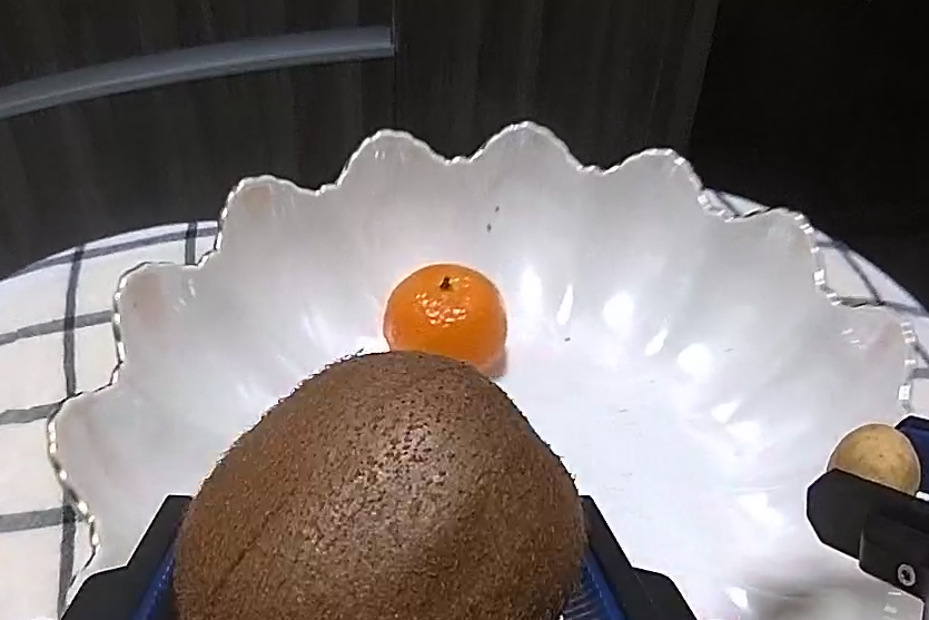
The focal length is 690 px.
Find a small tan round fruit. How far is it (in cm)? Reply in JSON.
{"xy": [876, 462], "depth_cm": 12.6}
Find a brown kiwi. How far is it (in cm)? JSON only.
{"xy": [381, 557], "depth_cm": 7.7}
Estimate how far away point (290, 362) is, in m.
0.262
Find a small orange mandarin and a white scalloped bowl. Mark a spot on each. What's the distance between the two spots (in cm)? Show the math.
Small orange mandarin: pixel (447, 308), depth: about 25.1 cm
White scalloped bowl: pixel (698, 289), depth: about 26.6 cm
Offset across the image: about 11.0 cm
Depth offset = 26.6 - 25.1 = 1.5 cm
Straight-line distance = sqrt(offset across the image^2 + depth offset^2) = sqrt(11.0^2 + 1.5^2) = 11.1 cm
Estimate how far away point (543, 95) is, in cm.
79.6
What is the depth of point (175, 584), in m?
0.090
